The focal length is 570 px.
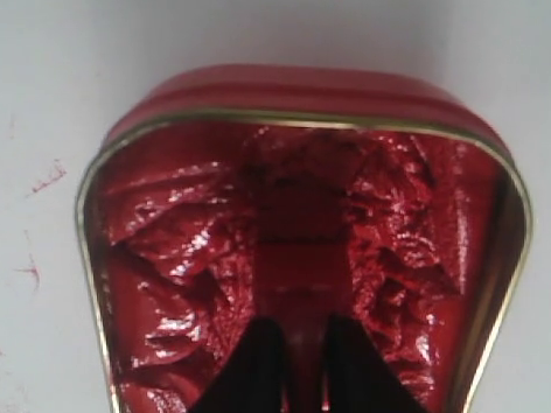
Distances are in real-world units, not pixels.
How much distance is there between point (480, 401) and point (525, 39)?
0.103 m

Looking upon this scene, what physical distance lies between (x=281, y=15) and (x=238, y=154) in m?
0.047

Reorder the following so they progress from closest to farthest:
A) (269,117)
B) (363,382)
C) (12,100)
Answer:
(363,382)
(269,117)
(12,100)

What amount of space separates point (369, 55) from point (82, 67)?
0.246ft

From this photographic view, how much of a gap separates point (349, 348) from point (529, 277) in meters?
0.079

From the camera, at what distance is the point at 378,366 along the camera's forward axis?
0.093 meters

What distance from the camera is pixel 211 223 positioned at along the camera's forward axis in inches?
4.56

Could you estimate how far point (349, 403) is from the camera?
0.085 metres

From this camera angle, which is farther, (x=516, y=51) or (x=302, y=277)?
(x=516, y=51)

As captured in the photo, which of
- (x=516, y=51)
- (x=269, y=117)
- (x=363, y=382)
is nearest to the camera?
(x=363, y=382)

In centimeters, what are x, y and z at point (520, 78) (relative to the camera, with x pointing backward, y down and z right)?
(-13.8, -3.1, 5.9)

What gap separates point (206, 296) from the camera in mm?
119

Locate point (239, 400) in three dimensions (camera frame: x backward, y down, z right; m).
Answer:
(-0.084, 0.028, -0.005)

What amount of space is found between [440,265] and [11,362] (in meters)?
0.145

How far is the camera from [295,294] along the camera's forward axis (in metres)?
0.103

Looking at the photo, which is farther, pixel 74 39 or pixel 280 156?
pixel 74 39

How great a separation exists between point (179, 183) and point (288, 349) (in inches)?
1.55

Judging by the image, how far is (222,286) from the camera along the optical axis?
118 millimetres

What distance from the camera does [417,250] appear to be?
116 mm

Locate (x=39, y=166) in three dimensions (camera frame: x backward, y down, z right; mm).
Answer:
(-165, -11, -66)

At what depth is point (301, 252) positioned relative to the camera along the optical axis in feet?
0.363

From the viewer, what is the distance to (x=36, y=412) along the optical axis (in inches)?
7.68

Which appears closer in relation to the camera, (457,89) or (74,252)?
(457,89)
